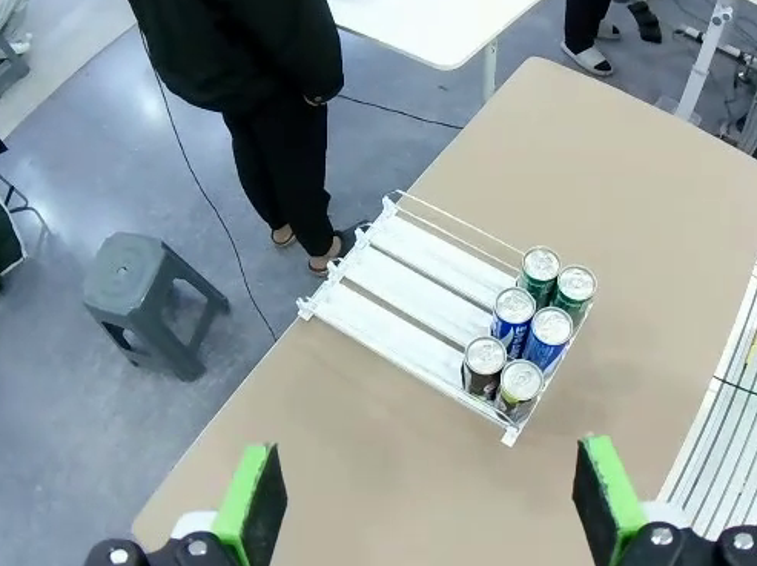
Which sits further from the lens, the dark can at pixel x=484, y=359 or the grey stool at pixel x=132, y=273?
grey stool

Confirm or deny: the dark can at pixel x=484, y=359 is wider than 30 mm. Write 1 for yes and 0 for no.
1

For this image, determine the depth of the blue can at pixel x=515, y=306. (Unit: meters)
0.684

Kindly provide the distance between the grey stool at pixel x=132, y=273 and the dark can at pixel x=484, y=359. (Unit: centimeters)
121.7

